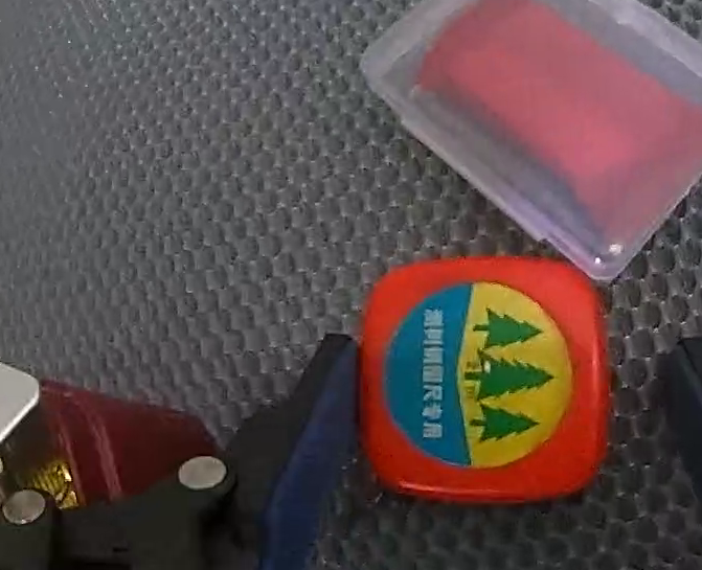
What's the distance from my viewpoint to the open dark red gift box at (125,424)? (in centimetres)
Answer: 10.9
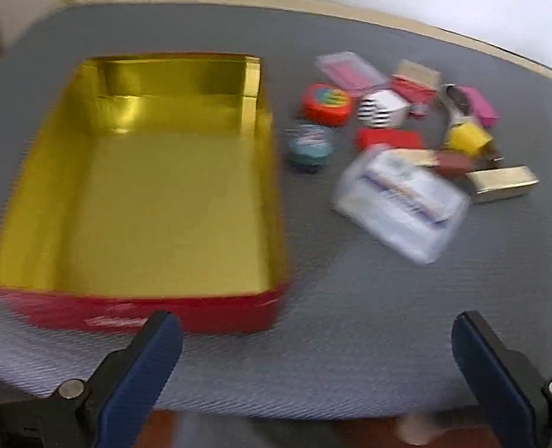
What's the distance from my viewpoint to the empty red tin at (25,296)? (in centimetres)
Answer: 16.7
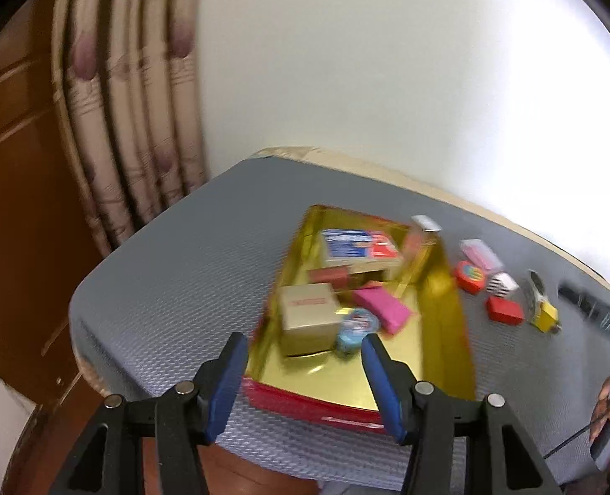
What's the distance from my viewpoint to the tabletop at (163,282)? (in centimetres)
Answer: 27.1
